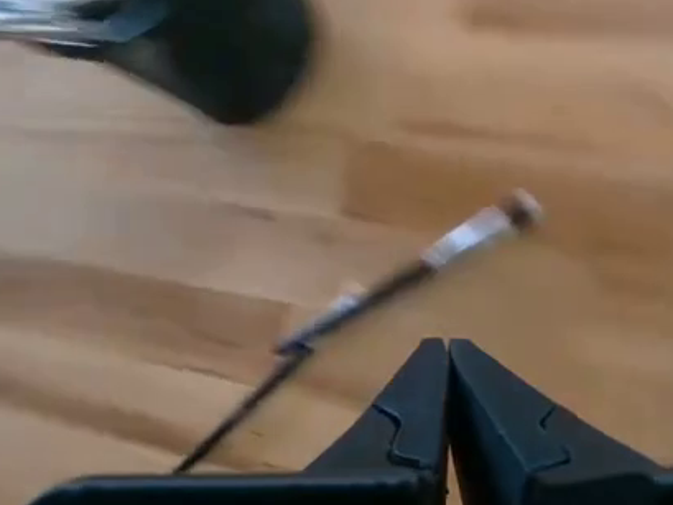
camera to pixel 300,326 distance pls 260 millimeters
camera to pixel 578,395 distance pls 212 millimeters
camera to pixel 609,148 distance pls 211 millimeters
